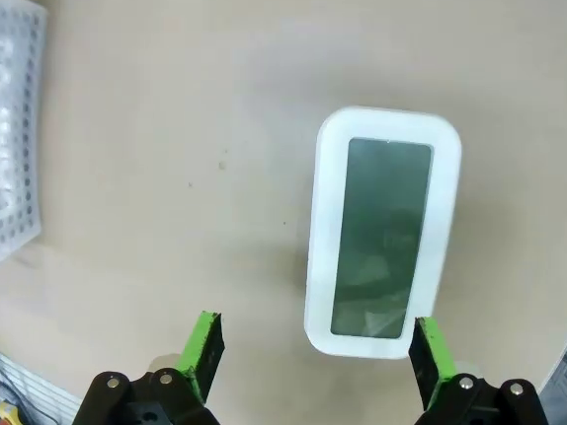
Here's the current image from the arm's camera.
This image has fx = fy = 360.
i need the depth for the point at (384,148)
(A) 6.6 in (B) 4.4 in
A

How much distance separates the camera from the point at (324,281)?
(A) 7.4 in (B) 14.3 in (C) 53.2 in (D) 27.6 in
A

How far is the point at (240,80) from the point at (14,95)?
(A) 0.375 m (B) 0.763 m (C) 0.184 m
C

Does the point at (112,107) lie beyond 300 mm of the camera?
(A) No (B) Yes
A

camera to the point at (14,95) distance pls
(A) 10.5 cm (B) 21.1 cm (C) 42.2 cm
B

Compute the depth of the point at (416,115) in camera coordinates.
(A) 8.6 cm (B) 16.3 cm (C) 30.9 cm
B

